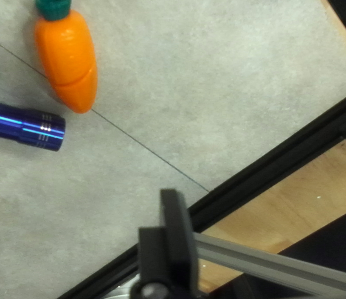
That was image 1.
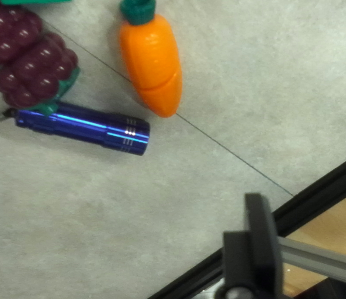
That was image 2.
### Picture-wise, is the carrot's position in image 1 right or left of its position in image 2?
left

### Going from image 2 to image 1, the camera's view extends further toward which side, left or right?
right

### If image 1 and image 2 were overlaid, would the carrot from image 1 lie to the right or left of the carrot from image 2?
left

